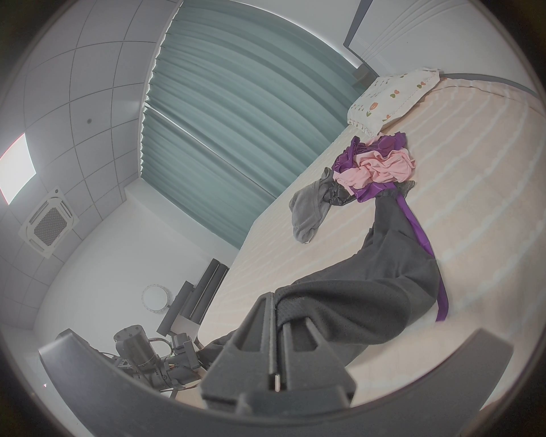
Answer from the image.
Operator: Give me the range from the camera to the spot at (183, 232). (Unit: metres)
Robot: about 2.6 m
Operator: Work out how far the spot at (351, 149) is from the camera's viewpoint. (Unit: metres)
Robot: about 0.4 m
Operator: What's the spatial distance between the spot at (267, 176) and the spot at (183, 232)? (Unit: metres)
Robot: about 2.0 m
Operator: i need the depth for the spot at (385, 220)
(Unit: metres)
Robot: about 0.3 m
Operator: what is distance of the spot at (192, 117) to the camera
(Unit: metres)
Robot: about 1.5 m
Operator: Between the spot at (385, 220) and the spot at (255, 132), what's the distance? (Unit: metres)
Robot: about 1.6 m
